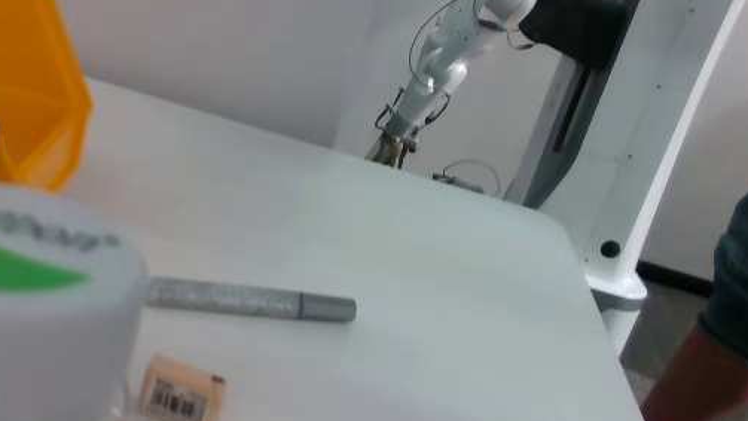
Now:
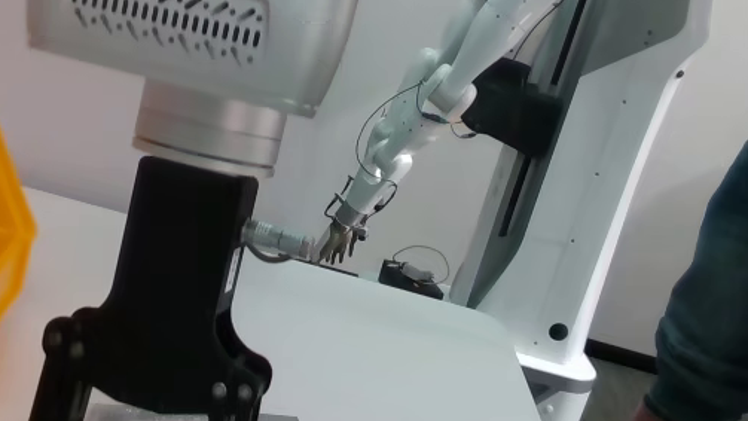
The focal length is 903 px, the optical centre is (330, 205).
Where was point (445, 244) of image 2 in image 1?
[496, 159]
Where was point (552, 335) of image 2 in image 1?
[604, 252]
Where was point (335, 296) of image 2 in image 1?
[391, 190]
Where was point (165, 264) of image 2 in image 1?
moved
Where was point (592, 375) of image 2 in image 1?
[643, 294]
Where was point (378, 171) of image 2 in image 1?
[431, 81]
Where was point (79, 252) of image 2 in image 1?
[134, 137]
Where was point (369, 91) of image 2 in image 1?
[423, 1]
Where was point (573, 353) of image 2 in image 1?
[624, 271]
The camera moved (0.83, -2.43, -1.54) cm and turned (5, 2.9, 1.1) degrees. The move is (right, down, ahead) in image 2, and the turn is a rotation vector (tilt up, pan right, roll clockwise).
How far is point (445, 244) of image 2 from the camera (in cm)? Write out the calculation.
Match in image 1: (496, 159)
Lens distortion: small
With the camera's turn undone = (496, 159) rotated by (-5, -2.9, -1.1) degrees = (449, 235)
Parallax in y = 235 - 244 = -9 px, too small to triangulate
Depth by eye: about 277.4 cm
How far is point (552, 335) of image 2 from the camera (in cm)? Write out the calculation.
Match in image 1: (604, 252)
Lens distortion: small
With the camera's turn undone = (604, 252) rotated by (-5, -2.9, -1.1) degrees = (558, 326)
Parallax in y = 326 - 335 = -9 px, too small to triangulate
Depth by eye: about 206.8 cm
